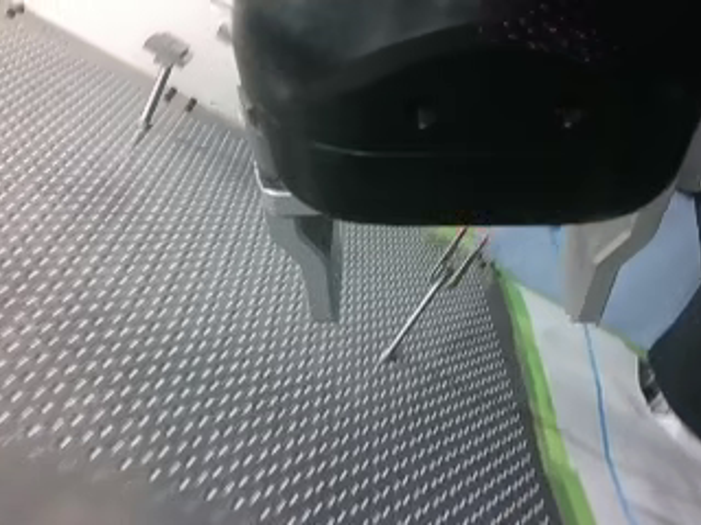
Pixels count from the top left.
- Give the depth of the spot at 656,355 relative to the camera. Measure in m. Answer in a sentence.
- It's 1.134 m away.
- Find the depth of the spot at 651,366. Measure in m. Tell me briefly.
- Roughly 1.128 m from the viewpoint.
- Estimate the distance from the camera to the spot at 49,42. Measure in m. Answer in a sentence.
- I'd estimate 0.884 m.
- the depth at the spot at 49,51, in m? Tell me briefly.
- Approximately 0.866 m.
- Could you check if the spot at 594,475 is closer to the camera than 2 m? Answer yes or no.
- yes
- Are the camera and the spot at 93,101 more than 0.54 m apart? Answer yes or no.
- yes
